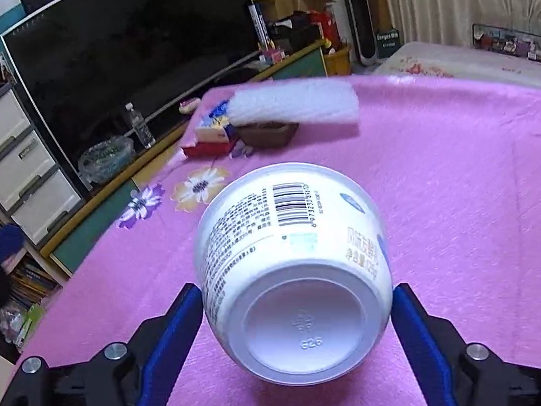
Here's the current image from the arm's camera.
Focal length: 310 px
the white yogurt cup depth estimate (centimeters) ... 9
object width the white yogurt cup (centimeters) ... 7
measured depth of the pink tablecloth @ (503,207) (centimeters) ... 21
